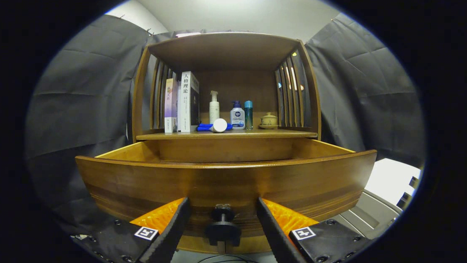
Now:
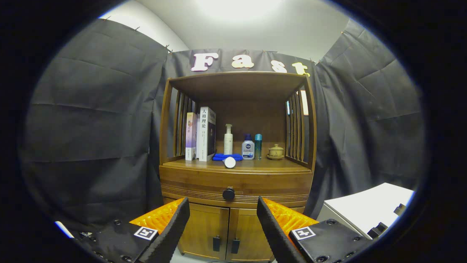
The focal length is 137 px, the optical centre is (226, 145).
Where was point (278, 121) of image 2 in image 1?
[269, 91]
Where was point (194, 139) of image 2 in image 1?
[175, 108]
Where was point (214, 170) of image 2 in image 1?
[199, 137]
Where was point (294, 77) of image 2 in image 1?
[287, 41]
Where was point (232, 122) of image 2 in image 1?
[217, 91]
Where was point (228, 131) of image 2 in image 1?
[213, 99]
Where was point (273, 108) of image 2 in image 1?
[263, 78]
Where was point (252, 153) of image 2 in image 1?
[242, 122]
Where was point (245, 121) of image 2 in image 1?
[232, 91]
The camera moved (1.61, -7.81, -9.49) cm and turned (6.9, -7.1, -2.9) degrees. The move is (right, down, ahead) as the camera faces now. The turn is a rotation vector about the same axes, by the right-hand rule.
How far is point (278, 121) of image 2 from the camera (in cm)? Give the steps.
Same point in image 1: (269, 91)
Lens distortion: too large to triangulate
Estimated depth ~ 75.9 cm
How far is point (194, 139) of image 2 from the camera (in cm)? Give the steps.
Same point in image 1: (175, 108)
Lens distortion: too large to triangulate
Estimated depth ~ 61.7 cm
